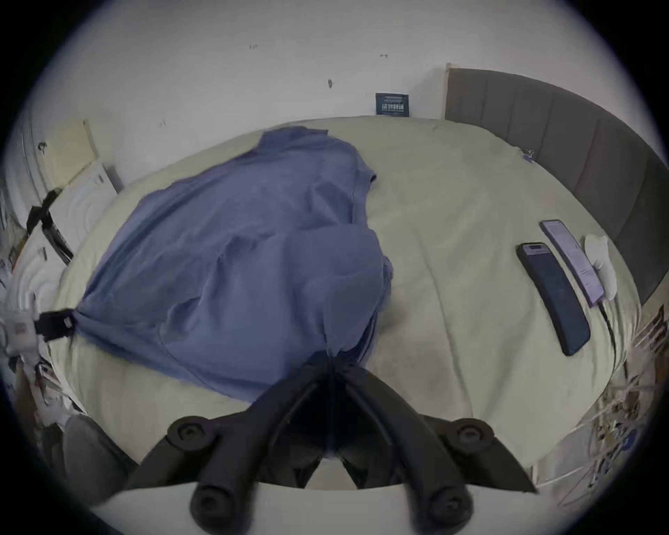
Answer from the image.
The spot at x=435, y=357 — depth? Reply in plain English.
Relative to the camera, the spot at x=435, y=357 sits at a depth of 0.123 metres.
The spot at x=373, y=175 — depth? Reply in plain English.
Relative to the camera, the spot at x=373, y=175 sits at a depth of 0.272 metres.
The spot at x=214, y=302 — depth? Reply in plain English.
Relative to the camera, the spot at x=214, y=302 sits at a depth of 0.161 metres.
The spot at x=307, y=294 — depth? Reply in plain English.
Relative to the camera, the spot at x=307, y=294 sits at a depth of 0.145 metres.
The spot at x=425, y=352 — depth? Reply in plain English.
Relative to the camera, the spot at x=425, y=352 sits at a depth of 0.127 metres.
